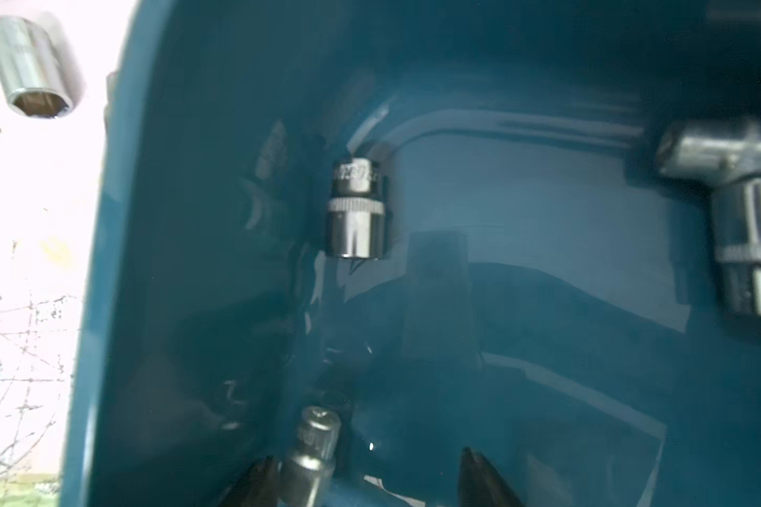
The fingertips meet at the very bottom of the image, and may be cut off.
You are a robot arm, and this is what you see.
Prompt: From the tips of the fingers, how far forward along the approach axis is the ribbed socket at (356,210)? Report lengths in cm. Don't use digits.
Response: three centimetres

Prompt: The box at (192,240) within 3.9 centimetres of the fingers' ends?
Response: no

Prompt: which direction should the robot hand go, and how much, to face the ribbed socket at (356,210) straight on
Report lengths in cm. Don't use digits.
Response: left zero centimetres, up six centimetres

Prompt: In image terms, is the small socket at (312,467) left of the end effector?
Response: yes

